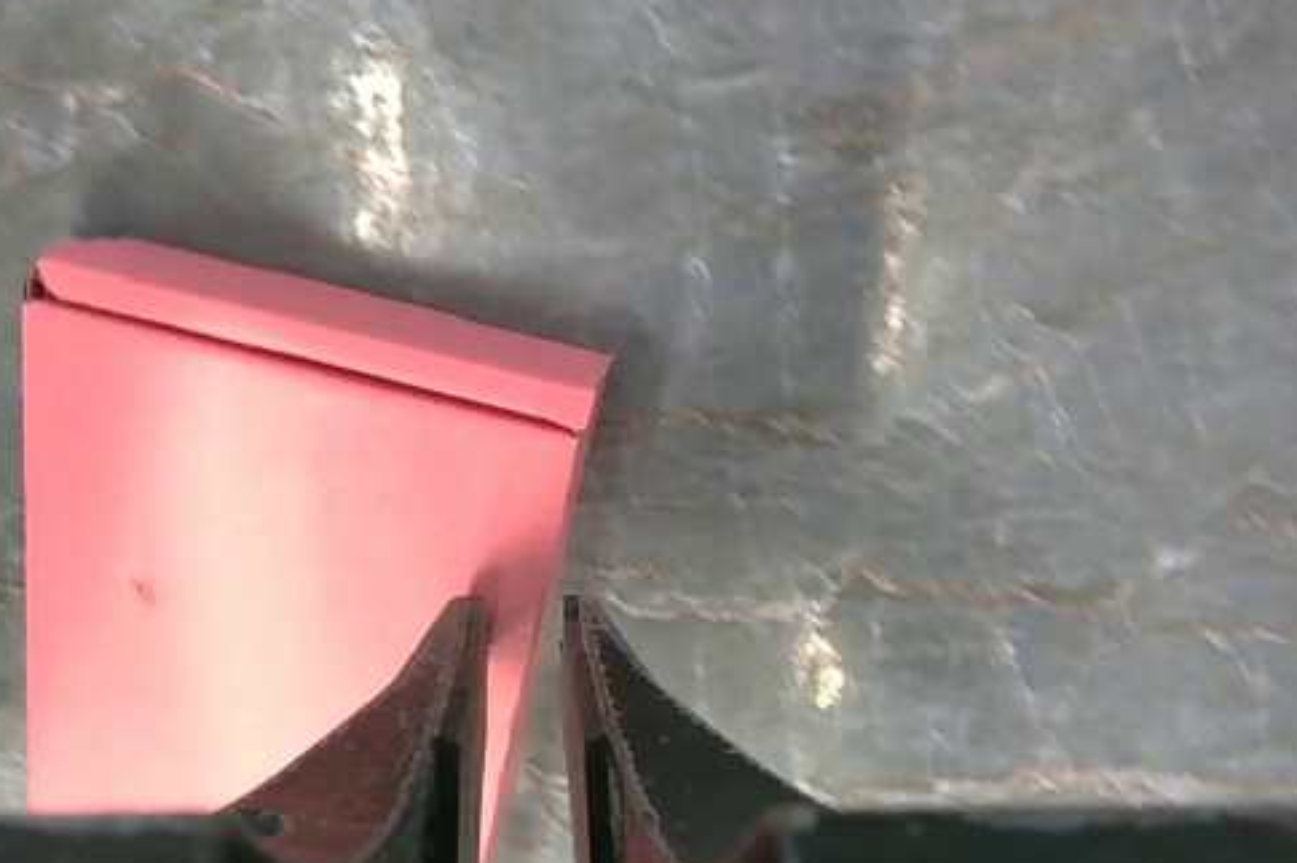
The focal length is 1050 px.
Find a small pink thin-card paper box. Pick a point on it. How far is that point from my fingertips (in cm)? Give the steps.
Where the fingertips would meet: at (520, 623), depth ≈ 14.9 cm
Small pink thin-card paper box: at (277, 465), depth ≈ 15.3 cm
Ahead = object depth − fingertip depth = 15.3 − 14.9 = 0.4 cm
Right of the fingertips ≈ -3.6 cm
Down from the fingertips ≈ -2.3 cm
Total distance = √(ahead² + right² + down²) = √(0.4² + (-3.6)² + (-2.3)²) = 4.3 cm
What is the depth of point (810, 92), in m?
0.140
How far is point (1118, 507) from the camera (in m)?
0.152
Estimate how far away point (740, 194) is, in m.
0.146
